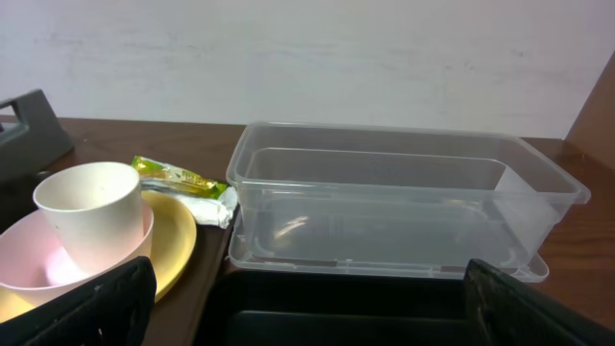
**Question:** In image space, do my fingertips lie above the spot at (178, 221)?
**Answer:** No.

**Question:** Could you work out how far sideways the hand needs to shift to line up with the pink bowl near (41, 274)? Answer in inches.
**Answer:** 9.2 in to the left, approximately.

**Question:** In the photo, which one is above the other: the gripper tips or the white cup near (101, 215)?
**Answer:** In the photo, the white cup near (101, 215) is above the gripper tips.

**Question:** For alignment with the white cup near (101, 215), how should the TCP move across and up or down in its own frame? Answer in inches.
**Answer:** Aligning the claw with the white cup near (101, 215) in the tool frame takes 6.2 in to the left and 2.3 in down.

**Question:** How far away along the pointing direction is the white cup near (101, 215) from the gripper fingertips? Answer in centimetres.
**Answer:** 12.9 cm along the approach axis.

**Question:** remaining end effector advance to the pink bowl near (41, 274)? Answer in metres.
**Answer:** Roughly 0.138 m.

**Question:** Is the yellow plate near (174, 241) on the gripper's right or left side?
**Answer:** Left for the yellow plate near (174, 241).

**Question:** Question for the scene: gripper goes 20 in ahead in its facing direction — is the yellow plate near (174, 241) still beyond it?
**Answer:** no

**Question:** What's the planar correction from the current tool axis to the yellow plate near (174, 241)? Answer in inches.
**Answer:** The gripper should go 5.2 in to the left and 4.8 in down.

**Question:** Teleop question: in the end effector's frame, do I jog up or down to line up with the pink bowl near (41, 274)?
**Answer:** In the tool frame, pointing straight at the pink bowl near (41, 274) requires the gripper to move down.

